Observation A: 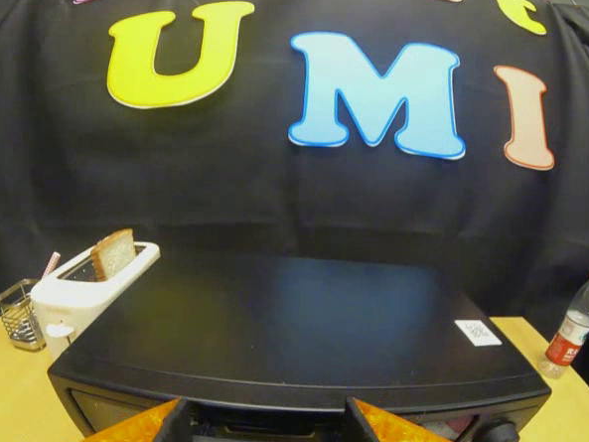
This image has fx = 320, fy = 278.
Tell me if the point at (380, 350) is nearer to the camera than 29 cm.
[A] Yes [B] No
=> A
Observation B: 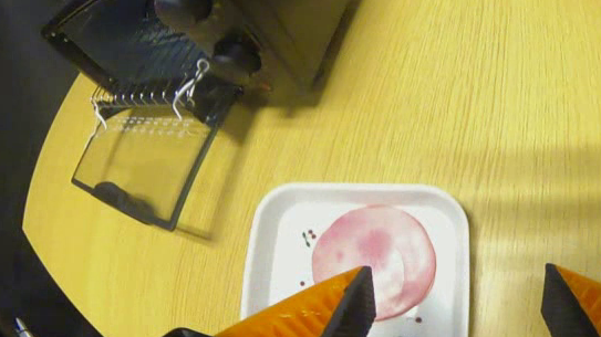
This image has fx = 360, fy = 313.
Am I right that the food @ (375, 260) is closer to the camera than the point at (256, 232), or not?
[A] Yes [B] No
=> A
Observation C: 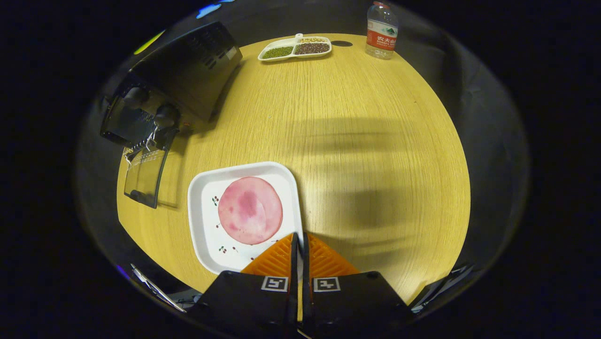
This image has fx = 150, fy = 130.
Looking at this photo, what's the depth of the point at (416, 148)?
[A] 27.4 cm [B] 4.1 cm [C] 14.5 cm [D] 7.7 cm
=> C
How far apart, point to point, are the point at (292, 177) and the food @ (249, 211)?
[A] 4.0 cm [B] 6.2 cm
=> B
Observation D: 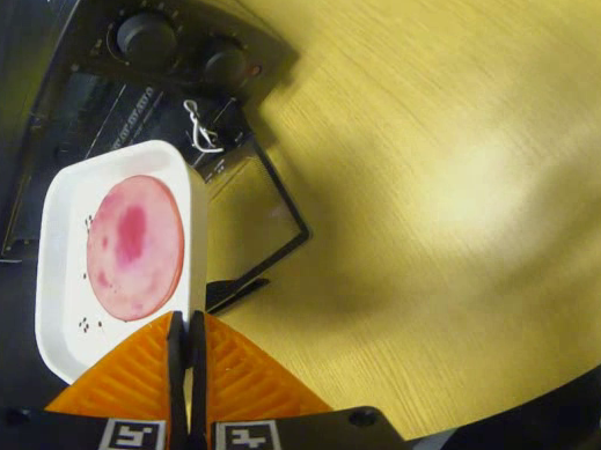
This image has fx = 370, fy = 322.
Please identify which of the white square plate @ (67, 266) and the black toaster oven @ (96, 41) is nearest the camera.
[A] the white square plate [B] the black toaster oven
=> B
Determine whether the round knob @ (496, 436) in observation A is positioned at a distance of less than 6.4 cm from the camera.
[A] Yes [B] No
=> B
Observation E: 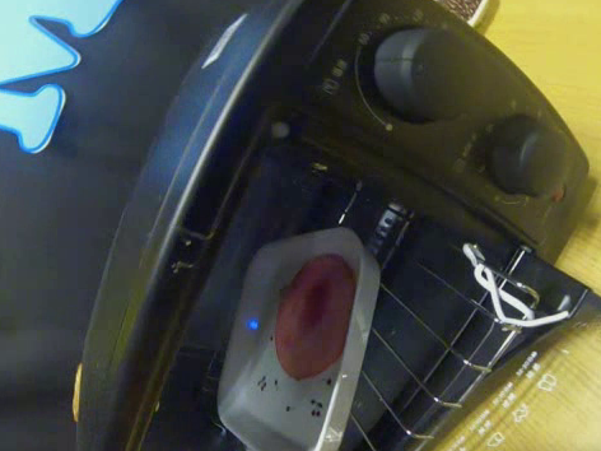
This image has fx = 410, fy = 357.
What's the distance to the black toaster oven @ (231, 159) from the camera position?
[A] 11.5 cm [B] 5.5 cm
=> A
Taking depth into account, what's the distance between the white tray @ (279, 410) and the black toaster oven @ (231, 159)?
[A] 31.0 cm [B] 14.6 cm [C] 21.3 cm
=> C
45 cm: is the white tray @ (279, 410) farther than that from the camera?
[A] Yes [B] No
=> B
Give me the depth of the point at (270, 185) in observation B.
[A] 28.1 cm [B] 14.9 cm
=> A
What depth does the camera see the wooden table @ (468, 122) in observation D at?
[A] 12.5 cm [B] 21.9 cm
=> B
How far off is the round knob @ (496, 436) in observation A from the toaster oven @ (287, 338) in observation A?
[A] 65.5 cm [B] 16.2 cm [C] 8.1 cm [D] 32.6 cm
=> B
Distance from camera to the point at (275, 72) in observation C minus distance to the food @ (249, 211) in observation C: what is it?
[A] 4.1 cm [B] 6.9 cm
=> B
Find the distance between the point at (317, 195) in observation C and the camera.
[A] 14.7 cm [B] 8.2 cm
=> A
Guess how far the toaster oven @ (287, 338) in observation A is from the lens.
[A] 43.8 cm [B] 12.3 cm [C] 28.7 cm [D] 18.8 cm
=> D
